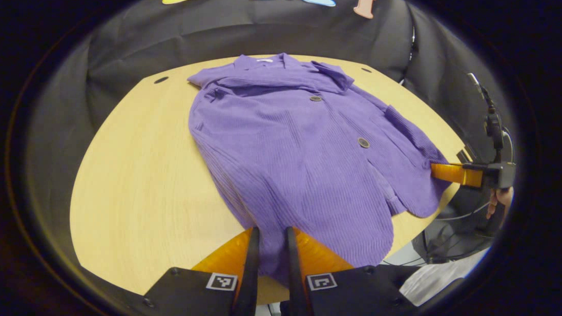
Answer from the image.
Q1. From where this photo was taken, how far away is the spot at (367, 55)?
Options: 66.3 centimetres | 34.9 centimetres
A1. 66.3 centimetres

Q2. what is distance of the spot at (360, 172) to the camera
Options: 38.1 centimetres | 19.0 centimetres
A2. 19.0 centimetres

Q3. Which object, the spot at (289, 60) or the spot at (294, 221), has more distance to the camera?
Options: the spot at (289, 60) | the spot at (294, 221)
A3. the spot at (289, 60)

Q4. Say how much deeper the spot at (148, 140) sits than the spot at (153, 215).
Options: 7.7 centimetres | 13.6 centimetres | 23.9 centimetres
A4. 7.7 centimetres

Q5. How far from the camera would you say the spot at (389, 96) is?
Options: 25.7 centimetres | 41.4 centimetres | 66.8 centimetres
A5. 41.4 centimetres

Q6. What is the true 3D distance from the spot at (367, 55) to the spot at (294, 221)?
Options: 102.8 centimetres | 174.0 centimetres | 60.8 centimetres | 294.6 centimetres
A6. 102.8 centimetres

Q7. How far apart, point to point, are the spot at (289, 60) and the spot at (360, 172)?
Options: 26.9 centimetres | 173.9 centimetres | 93.4 centimetres | 50.1 centimetres
A7. 50.1 centimetres

